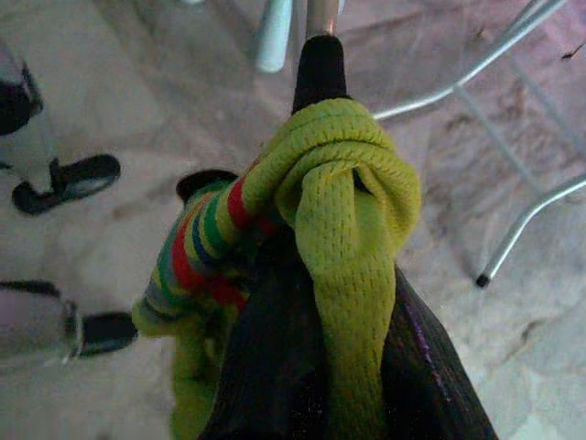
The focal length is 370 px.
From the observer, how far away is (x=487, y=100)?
40.09 inches

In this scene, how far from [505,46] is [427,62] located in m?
0.284

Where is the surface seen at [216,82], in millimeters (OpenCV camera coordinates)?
(-175, -305, 840)

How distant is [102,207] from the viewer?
0.698 meters

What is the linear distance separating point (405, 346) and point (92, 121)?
83.3cm

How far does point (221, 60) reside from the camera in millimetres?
861

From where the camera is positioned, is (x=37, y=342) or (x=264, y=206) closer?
(x=264, y=206)

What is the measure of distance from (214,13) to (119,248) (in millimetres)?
610

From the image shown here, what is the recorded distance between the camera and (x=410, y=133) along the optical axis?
92.2cm

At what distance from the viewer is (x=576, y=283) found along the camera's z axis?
3.008 feet

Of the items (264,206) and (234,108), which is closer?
(264,206)

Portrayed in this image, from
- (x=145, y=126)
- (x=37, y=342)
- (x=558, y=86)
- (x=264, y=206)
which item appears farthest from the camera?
(x=558, y=86)

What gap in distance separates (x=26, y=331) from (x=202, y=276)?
33.2 cm

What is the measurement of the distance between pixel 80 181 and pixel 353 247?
74.2 cm

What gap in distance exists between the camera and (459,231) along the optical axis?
875 millimetres

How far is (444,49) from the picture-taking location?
1032 mm

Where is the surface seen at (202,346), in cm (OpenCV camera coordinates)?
(-3.0, 4.3, 12.1)

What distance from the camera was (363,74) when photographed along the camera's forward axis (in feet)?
3.072

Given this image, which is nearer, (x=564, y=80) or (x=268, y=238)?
(x=268, y=238)

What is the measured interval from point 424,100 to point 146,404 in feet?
2.748

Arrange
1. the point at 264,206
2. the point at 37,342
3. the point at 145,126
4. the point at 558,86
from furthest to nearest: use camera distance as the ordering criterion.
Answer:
the point at 558,86 > the point at 145,126 > the point at 37,342 > the point at 264,206

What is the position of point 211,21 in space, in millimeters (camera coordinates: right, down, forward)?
(-199, -470, 889)

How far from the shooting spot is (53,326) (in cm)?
36.9
